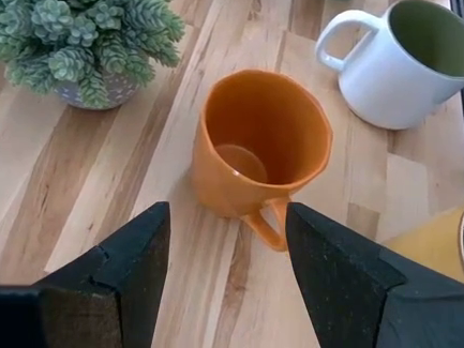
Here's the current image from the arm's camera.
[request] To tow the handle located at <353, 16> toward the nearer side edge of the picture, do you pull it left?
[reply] No
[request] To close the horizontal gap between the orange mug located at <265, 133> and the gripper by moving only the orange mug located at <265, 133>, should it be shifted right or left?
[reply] Left
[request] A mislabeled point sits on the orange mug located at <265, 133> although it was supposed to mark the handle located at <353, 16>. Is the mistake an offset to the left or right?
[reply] Left
